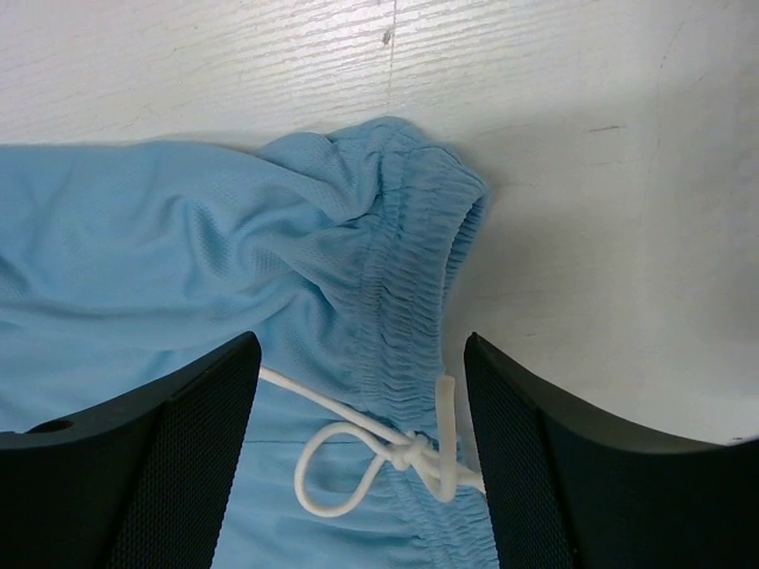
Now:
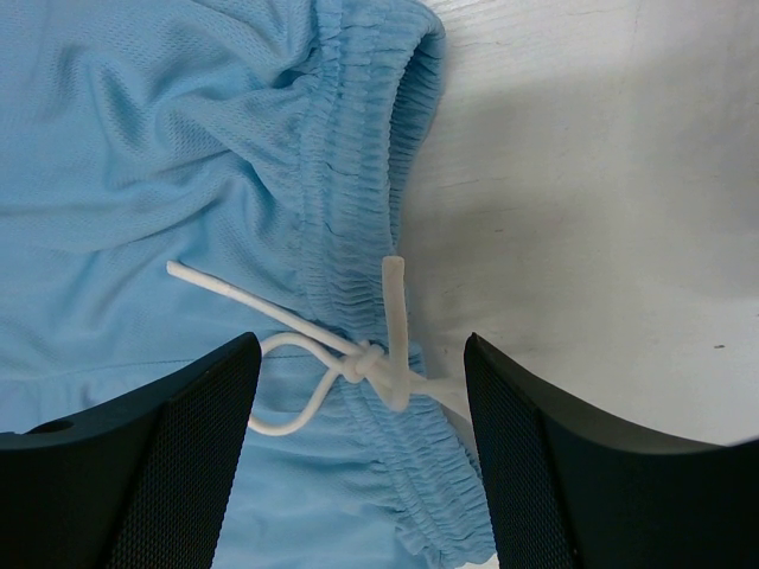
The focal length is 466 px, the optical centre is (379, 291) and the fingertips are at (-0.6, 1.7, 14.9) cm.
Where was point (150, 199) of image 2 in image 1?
[224, 306]
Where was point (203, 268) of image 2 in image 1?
[266, 364]
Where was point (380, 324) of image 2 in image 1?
[425, 418]
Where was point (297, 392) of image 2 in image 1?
[347, 474]
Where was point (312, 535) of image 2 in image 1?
out of view
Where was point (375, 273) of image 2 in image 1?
[424, 379]
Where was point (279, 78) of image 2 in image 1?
[348, 221]
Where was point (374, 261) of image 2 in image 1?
[424, 370]
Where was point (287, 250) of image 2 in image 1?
[345, 354]
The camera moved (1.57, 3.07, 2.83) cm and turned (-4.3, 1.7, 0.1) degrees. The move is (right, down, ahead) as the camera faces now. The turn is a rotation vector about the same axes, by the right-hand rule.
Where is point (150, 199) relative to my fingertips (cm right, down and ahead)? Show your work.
Same point in image 1: (224, 306)
Lens distortion: small
Corrected for the turn = (224, 306) rotated by (4.3, -1.7, -0.1) degrees = (208, 271)
Parallax in y = 271 - 199 = 72 px
Pixels from centre = 271 - 291 = -20 px
Depth = (focal length * move down - pixels from centre * move ahead) / parallax = (466 * 3.07 - (-20) * 2.83) / 72 = (1430.62 - (-56.6)) / 72 = 1487.22 / 72 = 20.7 cm
Right of the camera = (x - centre x) * depth / focal length = (150 - 379) * 20.7 / 466 = -10.2 cm
Down from the camera = (y - centre y) * depth / focal length = (199 - 291) * 20.7 / 466 = -4.1 cm
Offset = (right, down, depth) - fingertips = (-10.2, -4.1, 20.7) - (-0.6, 1.7, 14.9) = (-9.6, -5.8, 5.8) cm
If I closed now, would that point be between the fingertips? no
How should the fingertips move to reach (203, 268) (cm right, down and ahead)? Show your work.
Same point in image 1: (266, 364)
Lens distortion: small
Corrected for the turn = (266, 364) rotated by (4.3, -1.7, -0.1) degrees = (252, 329)
Parallax in y = 329 - 268 = 61 px
Pixels from centre = 329 - 291 = 38 px
Depth = (focal length * move down - pixels from centre * move ahead) / parallax = (466 * 3.07 - 38 * 2.83) / 61 = (1430.62 - 107.54) / 61 = 1323.08 / 61 = 21.7 cm
Right of the camera = (x - centre x) * depth / focal length = (203 - 379) * 21.7 / 466 = -8.2 cm
Down from the camera = (y - centre y) * depth / focal length = (268 - 291) * 21.7 / 466 = -1.1 cm
Offset = (right, down, depth) - fingertips = (-8.2, -1.1, 21.7) - (-0.6, 1.7, 14.9) = (-7.6, -2.8, 6.8) cm
If I closed now, would that point be between the fingertips? no
